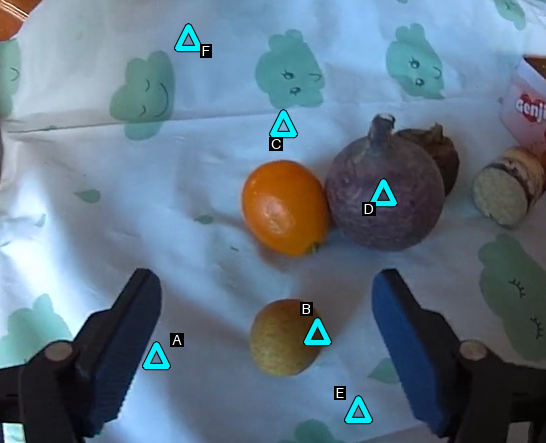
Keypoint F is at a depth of 22.4 centimeters.
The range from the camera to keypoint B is 12.4 centimeters.
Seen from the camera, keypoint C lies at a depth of 21.6 centimeters.
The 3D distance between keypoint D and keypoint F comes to 17.2 centimeters.
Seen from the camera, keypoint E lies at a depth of 12.0 centimeters.
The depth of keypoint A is 12.7 centimeters.
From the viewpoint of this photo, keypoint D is 13.4 centimeters away.
